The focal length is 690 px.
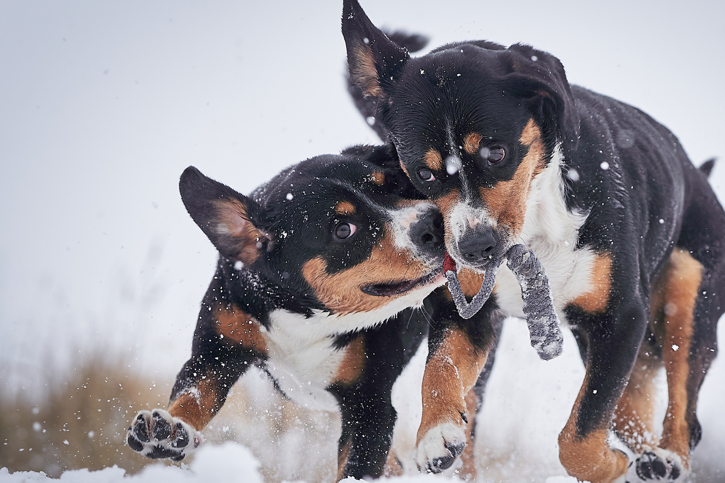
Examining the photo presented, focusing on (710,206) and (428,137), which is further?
(710,206)

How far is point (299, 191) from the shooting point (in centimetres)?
393

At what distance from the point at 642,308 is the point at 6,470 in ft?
10.2

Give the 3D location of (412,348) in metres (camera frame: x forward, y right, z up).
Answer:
(4.37, 0.32, -0.68)

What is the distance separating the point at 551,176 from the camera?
11.5ft

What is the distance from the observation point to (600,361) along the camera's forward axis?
340 centimetres

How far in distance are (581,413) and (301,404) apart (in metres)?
1.88

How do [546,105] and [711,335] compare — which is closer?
[546,105]

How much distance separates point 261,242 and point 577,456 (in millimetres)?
2043

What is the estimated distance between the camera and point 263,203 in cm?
403

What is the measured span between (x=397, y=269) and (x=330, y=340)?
2.25 feet

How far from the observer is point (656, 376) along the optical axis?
185 inches

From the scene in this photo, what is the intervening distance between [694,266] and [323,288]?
2.58 m

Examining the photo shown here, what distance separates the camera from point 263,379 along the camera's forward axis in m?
4.65

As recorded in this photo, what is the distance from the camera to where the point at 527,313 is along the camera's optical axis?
3.43 metres

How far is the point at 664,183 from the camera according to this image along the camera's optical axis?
4.12 metres

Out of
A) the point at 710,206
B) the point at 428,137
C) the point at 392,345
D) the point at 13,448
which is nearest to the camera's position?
the point at 428,137

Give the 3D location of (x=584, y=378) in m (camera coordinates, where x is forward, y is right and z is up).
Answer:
(3.50, 1.15, -0.71)

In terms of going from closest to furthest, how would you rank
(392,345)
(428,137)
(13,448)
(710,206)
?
(428,137), (392,345), (710,206), (13,448)

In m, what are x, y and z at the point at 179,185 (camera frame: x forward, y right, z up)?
(3.67, -0.96, 0.29)

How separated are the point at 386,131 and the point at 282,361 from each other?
4.83 ft

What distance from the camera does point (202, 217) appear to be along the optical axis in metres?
3.76

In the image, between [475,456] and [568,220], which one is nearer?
[568,220]
